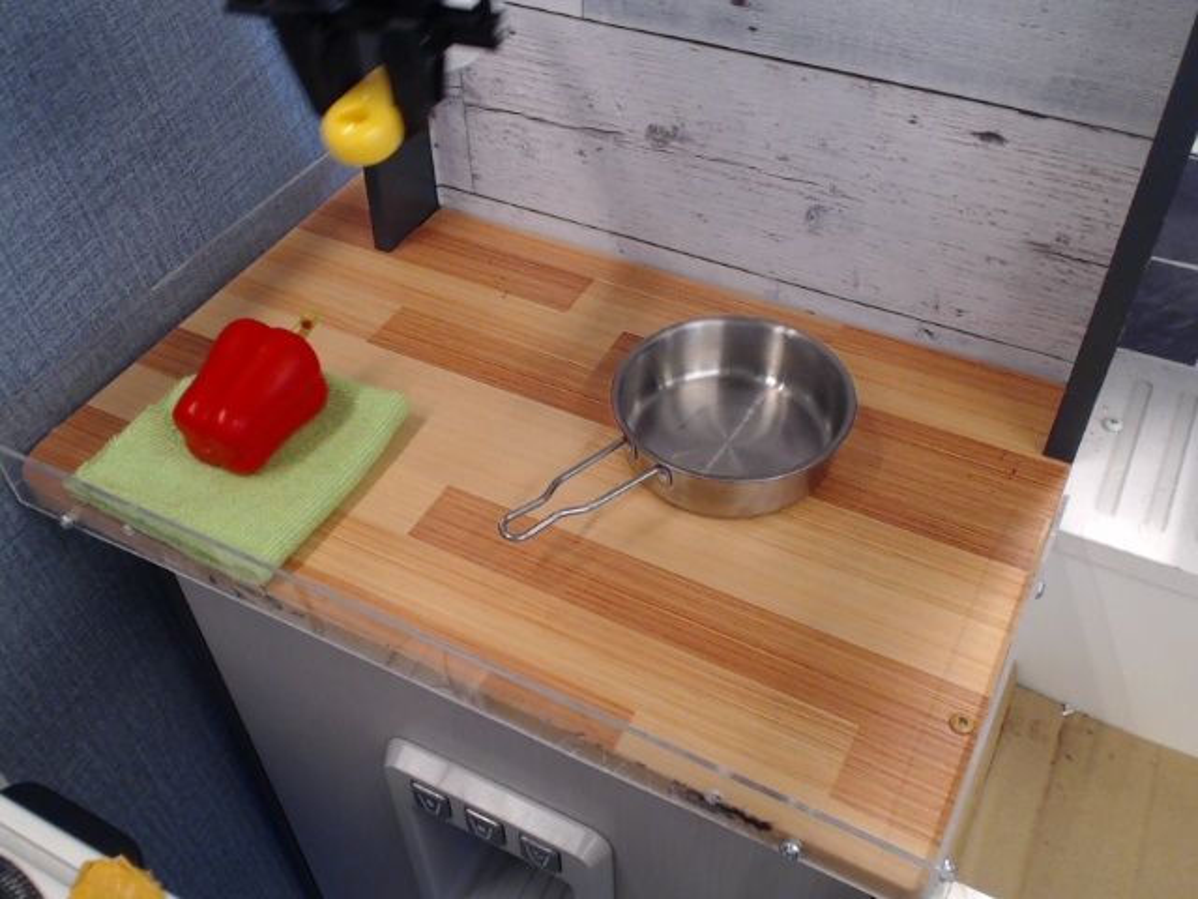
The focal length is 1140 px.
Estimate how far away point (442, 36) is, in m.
0.387
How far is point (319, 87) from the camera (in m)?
0.410
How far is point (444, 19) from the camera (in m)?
0.383
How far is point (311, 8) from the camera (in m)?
0.391
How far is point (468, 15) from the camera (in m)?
0.383
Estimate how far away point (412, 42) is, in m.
0.381
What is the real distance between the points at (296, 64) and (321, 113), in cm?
2.2
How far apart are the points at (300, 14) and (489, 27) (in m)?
0.065
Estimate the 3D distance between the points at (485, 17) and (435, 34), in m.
0.020
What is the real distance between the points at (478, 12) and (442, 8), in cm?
1.6
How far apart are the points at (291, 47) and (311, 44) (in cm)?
0.7
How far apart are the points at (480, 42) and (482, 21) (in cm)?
0.7
